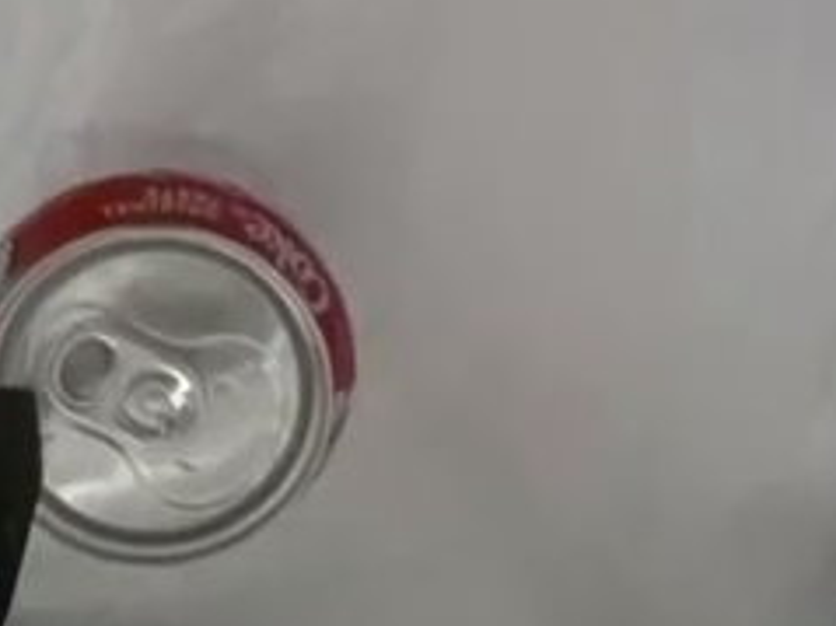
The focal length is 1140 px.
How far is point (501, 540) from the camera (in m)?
0.302
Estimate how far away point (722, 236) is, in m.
0.296
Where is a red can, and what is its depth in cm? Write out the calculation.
Location: (152, 361)
Edge pixels: (57, 192), (266, 523)
Size in the image = √((266 - 57)² + (523 - 192)²) = 391 px
Actual size ≈ 5.7 cm
Depth = focal length × actual size / size in the image = 1140 × 5.7 / 391 = 16.6 cm
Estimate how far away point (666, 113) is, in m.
0.290
